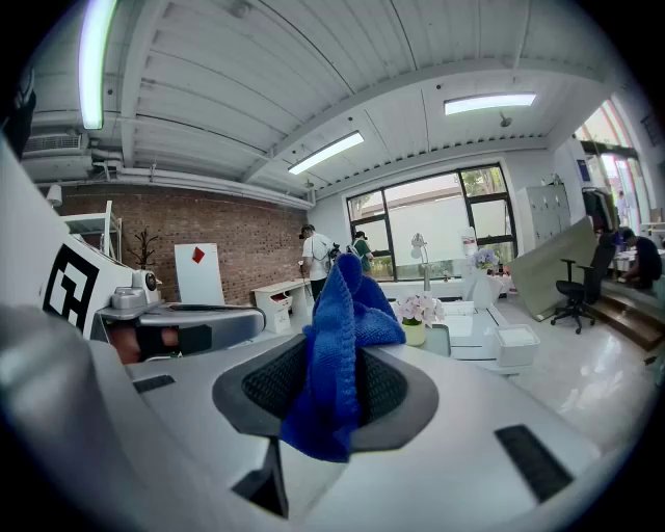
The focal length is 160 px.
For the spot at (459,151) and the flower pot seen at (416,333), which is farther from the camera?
the spot at (459,151)
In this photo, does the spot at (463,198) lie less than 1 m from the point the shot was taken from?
nope
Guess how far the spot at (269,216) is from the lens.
321.1 cm
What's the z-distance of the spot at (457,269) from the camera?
270.3 cm
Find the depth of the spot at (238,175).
248.1 cm
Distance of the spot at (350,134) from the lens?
156.1 cm
